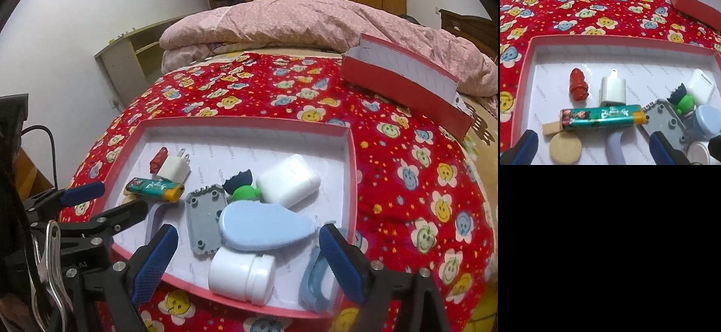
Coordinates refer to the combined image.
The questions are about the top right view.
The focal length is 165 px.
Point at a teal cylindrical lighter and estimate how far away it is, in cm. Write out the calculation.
Pixel: (599, 118)
Opposite edges: (560, 120), (645, 114)
Size in pixels = sqrt((645 - 560)^2 + (120 - 114)^2) = 85 px
Real size: about 7.8 cm
Depth = focal length * real size / size in pixels = 165 * 7.8 / 85 = 15.1 cm
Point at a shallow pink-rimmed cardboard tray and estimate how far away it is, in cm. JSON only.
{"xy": [524, 76], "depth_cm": 15.9}
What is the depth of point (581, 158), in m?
0.15
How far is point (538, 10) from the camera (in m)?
0.31
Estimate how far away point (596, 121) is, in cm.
14.4
